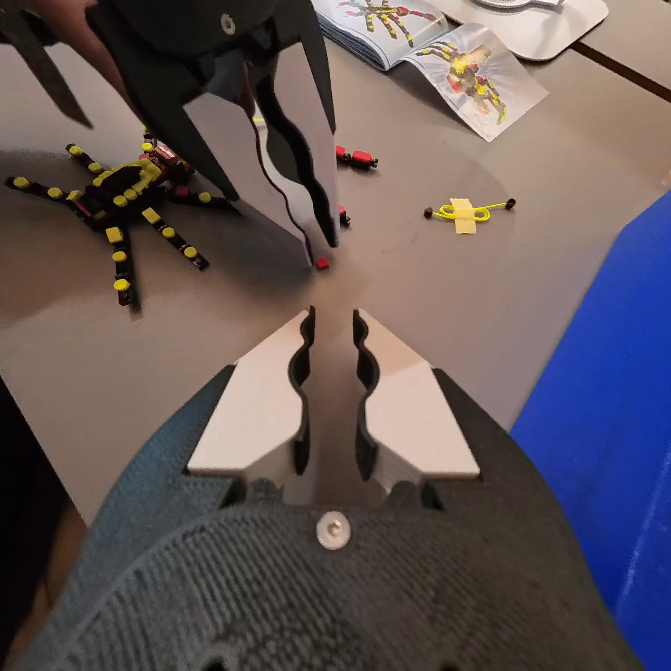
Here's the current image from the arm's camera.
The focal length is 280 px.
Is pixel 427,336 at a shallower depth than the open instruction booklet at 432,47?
Yes
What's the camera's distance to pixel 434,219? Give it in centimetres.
22.2 cm, roughly.
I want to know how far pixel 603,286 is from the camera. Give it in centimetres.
18.4 cm or so.
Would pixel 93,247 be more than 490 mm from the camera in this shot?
No
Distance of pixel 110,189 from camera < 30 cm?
Yes
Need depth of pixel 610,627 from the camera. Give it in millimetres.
About 43 mm from the camera.
